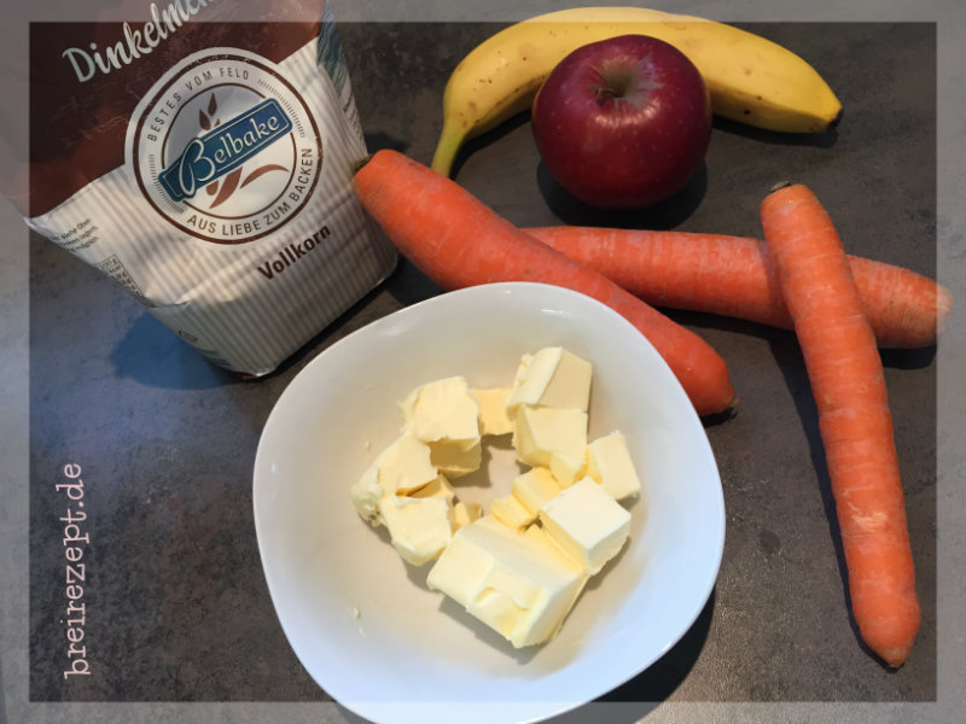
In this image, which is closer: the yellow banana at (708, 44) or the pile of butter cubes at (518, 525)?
The pile of butter cubes
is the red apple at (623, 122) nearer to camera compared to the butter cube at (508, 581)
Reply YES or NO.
NO
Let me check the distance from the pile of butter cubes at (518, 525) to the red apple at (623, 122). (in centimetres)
16.7 centimetres
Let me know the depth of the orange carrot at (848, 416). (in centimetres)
40.4 centimetres
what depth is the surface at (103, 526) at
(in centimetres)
43.4 centimetres
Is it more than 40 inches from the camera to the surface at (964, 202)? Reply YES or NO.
NO
